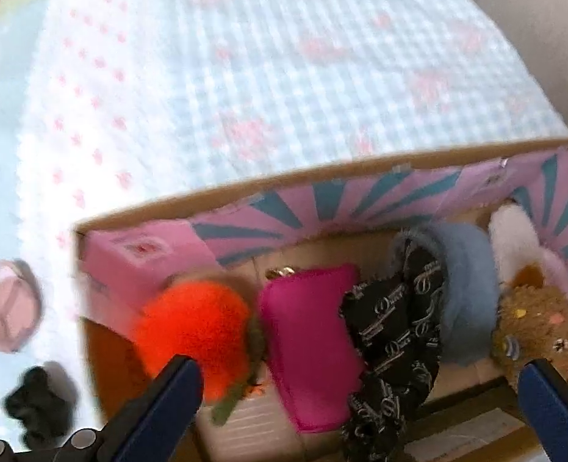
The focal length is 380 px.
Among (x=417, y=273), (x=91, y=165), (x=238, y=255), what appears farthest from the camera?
(x=91, y=165)

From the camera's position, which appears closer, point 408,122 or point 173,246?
point 173,246

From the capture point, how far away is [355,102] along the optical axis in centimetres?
27.0

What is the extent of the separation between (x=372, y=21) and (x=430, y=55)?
2.49 inches

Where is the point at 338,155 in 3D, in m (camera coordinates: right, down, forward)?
(0.037, -0.053, 0.255)

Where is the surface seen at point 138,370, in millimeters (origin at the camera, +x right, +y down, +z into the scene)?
(-81, 71, 180)

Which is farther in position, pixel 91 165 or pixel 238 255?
pixel 91 165

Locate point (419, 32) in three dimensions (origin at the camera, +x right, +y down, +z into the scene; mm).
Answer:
(116, -189, 299)

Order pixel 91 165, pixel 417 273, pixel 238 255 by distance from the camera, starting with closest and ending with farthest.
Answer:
pixel 417 273, pixel 238 255, pixel 91 165

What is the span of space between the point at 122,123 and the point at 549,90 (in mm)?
587

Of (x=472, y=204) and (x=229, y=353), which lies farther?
(x=472, y=204)

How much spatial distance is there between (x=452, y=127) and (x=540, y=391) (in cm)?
23.3

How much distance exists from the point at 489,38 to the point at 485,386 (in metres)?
0.33

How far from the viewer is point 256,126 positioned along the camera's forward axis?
0.26m

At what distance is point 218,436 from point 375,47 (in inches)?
12.45

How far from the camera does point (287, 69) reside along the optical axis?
0.922ft

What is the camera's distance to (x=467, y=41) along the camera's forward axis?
0.30 m

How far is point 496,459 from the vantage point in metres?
0.12

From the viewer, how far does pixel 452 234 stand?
7.44 inches

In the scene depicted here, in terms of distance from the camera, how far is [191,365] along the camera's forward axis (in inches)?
4.09

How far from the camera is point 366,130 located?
0.26 metres

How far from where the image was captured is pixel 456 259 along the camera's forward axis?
18.0 centimetres

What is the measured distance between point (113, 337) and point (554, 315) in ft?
0.75
